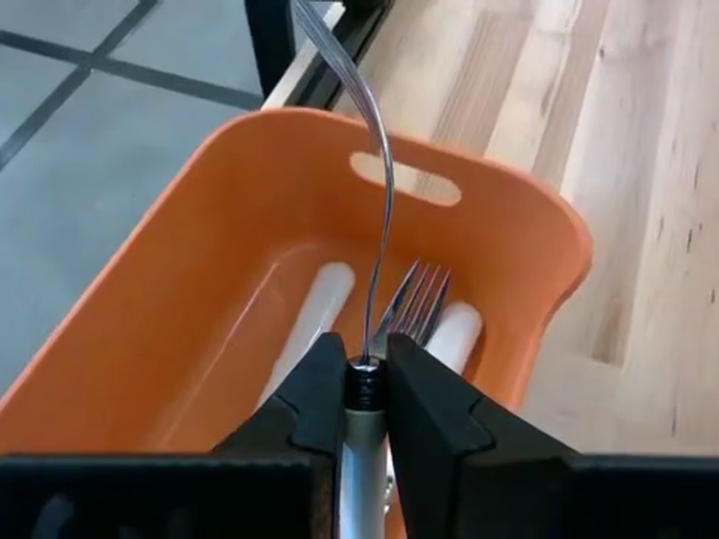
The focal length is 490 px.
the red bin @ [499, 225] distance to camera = 18.7 centimeters
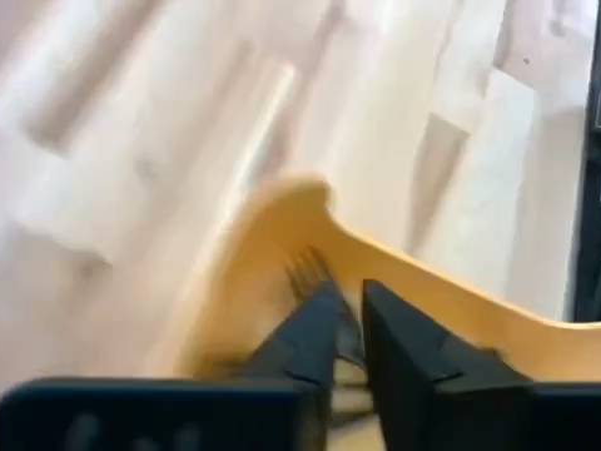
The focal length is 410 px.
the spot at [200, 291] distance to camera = 19.8 centimeters
